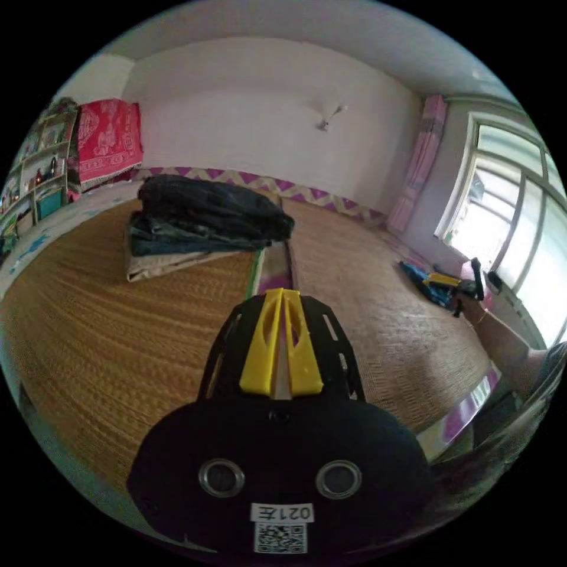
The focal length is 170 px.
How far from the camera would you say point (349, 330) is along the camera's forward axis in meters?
0.54
